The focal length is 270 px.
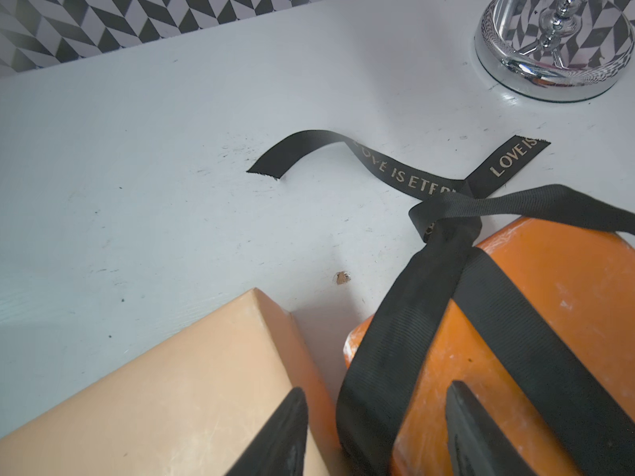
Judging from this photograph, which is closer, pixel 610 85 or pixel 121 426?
pixel 121 426

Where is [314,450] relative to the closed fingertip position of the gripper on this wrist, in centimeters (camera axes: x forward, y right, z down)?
(0.9, -1.4, 2.4)

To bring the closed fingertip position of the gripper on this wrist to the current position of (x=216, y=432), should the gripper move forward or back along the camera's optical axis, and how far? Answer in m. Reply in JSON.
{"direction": "forward", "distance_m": 0.022}

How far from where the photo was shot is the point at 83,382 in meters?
0.20

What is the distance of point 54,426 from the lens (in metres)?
0.13

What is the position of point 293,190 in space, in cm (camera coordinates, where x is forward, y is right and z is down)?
(23.7, -1.8, -3.8)

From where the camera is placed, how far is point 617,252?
0.333ft

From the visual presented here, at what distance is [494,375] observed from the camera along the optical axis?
0.305 feet

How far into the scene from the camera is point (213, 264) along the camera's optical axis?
220mm

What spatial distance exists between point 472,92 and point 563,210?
19.6 cm

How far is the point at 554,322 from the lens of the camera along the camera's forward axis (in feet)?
0.31

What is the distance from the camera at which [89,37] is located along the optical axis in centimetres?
34.2

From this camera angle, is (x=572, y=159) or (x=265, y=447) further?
(x=572, y=159)

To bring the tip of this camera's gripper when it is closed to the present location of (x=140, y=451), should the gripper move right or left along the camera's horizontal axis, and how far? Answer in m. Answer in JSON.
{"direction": "left", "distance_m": 0.085}

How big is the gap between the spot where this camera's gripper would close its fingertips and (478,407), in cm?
4.2

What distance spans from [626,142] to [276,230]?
0.32 m

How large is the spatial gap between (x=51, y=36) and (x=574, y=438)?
1.726ft

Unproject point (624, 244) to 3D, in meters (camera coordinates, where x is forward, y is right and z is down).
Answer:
(0.102, 0.138, 0.003)

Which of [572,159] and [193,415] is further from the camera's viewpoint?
[572,159]

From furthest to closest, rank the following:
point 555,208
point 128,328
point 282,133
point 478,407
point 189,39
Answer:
point 189,39
point 282,133
point 128,328
point 555,208
point 478,407

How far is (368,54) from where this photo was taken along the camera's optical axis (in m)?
0.30

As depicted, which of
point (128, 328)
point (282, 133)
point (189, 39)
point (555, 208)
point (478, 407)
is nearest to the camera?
point (478, 407)

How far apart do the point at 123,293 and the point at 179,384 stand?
0.13 m

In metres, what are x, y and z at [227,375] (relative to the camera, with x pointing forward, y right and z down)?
(0.123, -0.039, 0.057)

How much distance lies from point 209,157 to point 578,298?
285mm

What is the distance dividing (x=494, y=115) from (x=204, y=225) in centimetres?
28.4

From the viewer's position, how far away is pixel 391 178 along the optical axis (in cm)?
22.4
